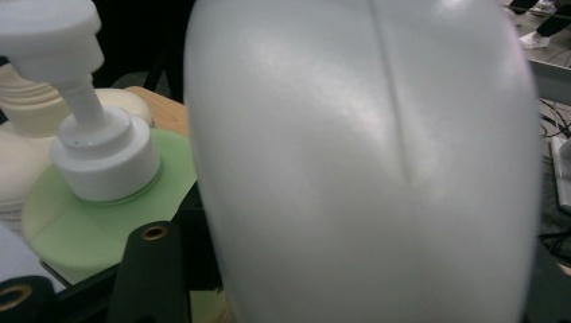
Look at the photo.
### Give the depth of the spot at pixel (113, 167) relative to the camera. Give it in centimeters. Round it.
It's 11 cm away.

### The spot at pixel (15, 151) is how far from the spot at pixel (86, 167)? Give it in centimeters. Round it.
About 8 cm, straight-line.

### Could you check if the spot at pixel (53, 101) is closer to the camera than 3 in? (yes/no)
No

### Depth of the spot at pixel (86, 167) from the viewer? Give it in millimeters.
Depth: 104 mm.

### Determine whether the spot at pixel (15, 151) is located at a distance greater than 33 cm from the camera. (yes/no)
No

